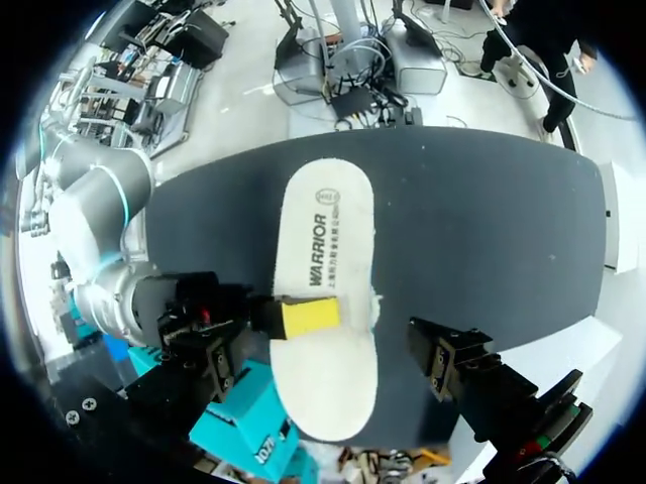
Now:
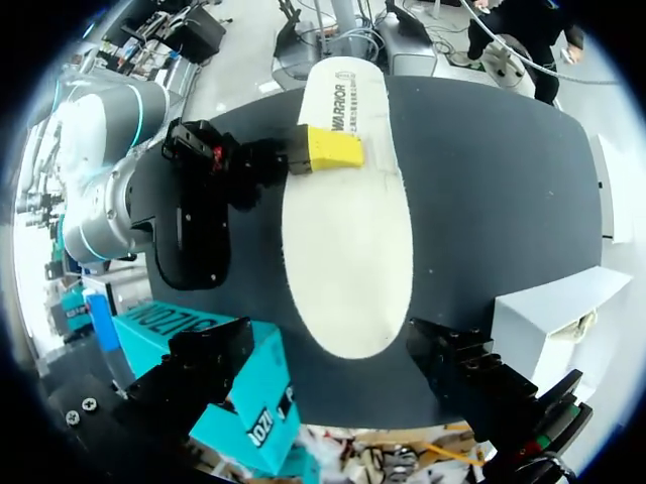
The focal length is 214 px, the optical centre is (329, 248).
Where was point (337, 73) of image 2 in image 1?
[318, 192]
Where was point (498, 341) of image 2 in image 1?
hidden
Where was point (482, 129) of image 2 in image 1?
[490, 193]
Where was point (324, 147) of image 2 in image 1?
[299, 325]
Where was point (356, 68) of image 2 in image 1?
[342, 181]
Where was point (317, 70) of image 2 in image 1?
[295, 185]
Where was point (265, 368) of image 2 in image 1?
[267, 405]
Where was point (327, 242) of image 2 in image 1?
[306, 380]
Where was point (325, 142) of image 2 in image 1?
[300, 318]
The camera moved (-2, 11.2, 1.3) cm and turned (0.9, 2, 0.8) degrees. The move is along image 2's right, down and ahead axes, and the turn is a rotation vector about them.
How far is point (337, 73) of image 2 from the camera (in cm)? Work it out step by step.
Same point in image 1: (318, 192)
Lens distortion: too large to triangulate
Depth by eye ≈ 13.6 cm
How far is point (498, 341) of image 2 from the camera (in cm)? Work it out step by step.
Same point in image 1: hidden, so can't triangulate
Depth by eye ≈ 24.0 cm
